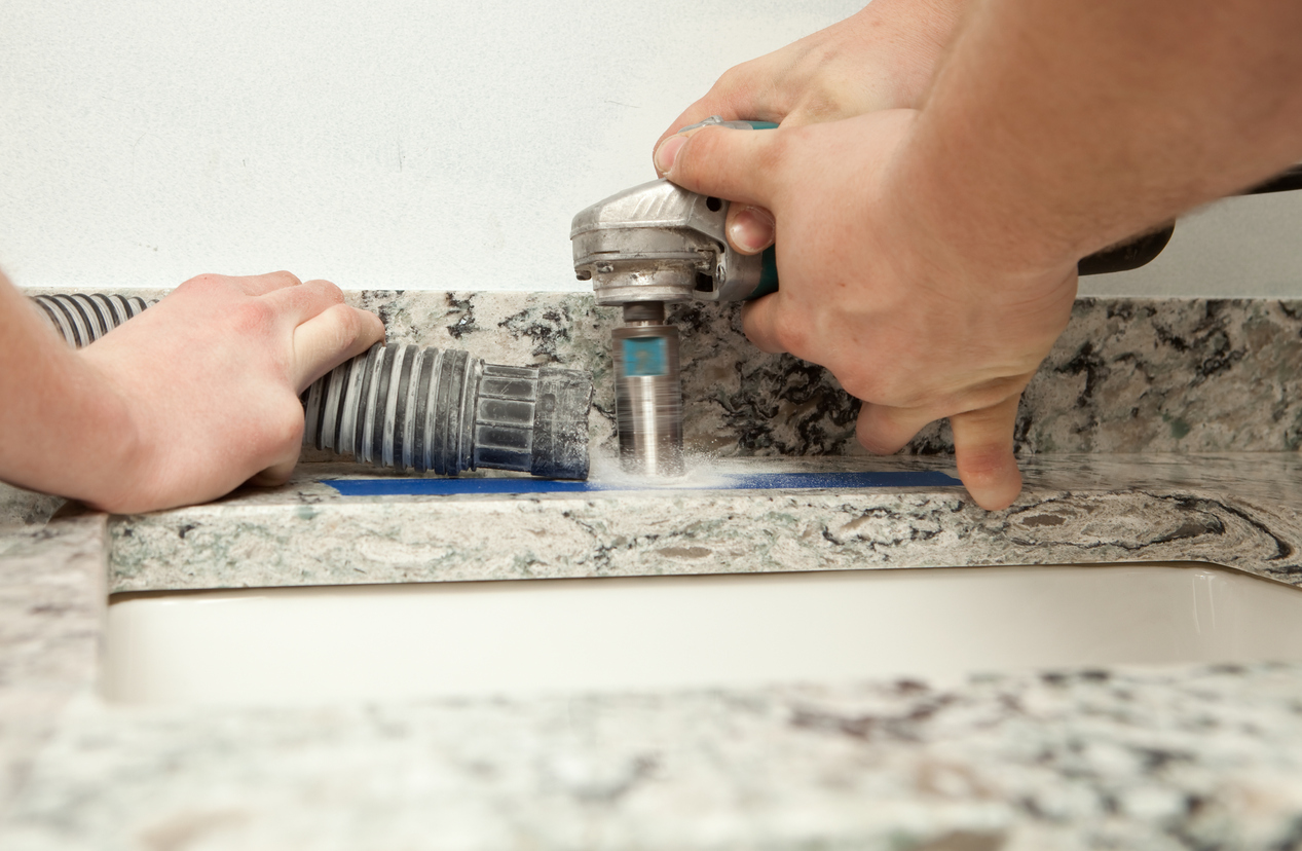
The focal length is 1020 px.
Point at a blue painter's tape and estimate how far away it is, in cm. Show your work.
Location: (593, 485)
Endpoints: (322, 480), (957, 480)
Span in the image = 957 − 322 = 635 px
True span ≈ 32.6 cm
Depth = focal length × true span / span in the image = 1020 × 32.6 / 635 = 52.4 cm
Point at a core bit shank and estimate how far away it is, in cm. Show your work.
Location: (647, 392)
Endpoints: (642, 302), (653, 474)
Span in the image = √((653 − 642)² + (474 − 302)²) = 172 px
True span ≈ 8.8 cm
Depth = focal length × true span / span in the image = 1020 × 8.8 / 172 = 52.2 cm
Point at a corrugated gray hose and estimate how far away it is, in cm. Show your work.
Location: (412, 404)
Endpoints: (33, 298), (588, 443)
Span in the image = √((588 − 33)² + (443 − 298)²) = 574 px
True span ≈ 28.3 cm
Depth = focal length × true span / span in the image = 1020 × 28.3 / 574 = 50.3 cm
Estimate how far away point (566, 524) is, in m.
0.444
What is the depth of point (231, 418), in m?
0.433
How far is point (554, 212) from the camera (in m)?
0.609
